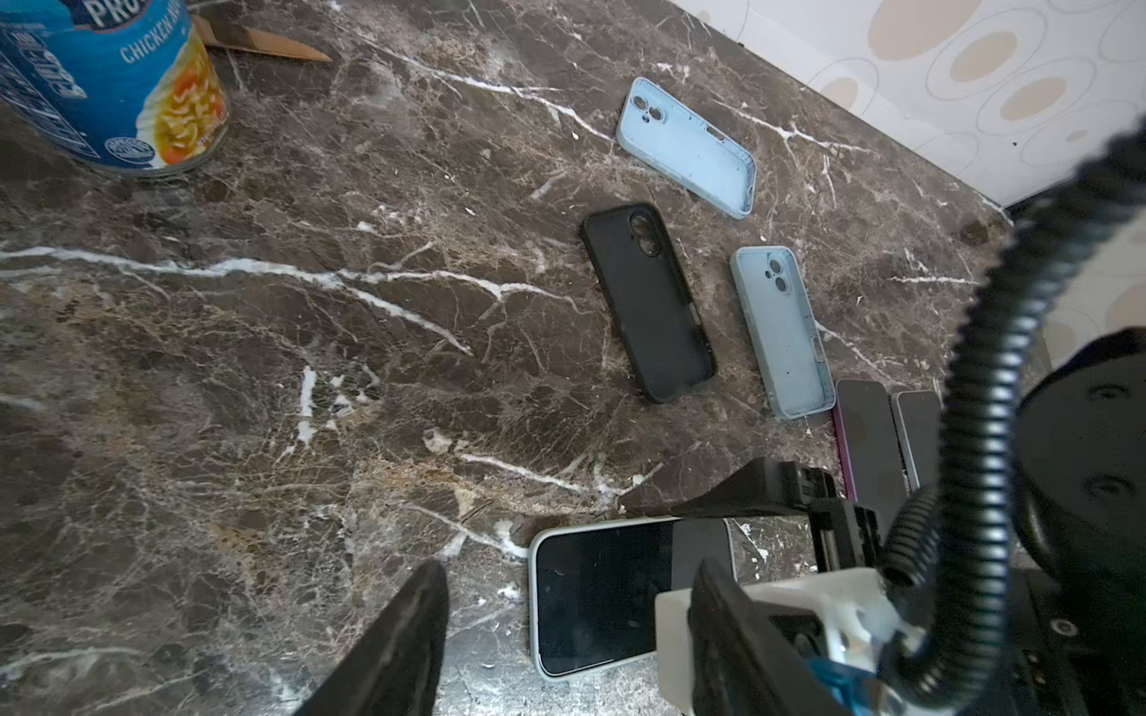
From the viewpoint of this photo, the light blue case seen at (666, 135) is 37.7 cm away.
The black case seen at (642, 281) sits 32.4 cm from the camera.
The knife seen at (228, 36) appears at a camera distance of 25.0 cm.
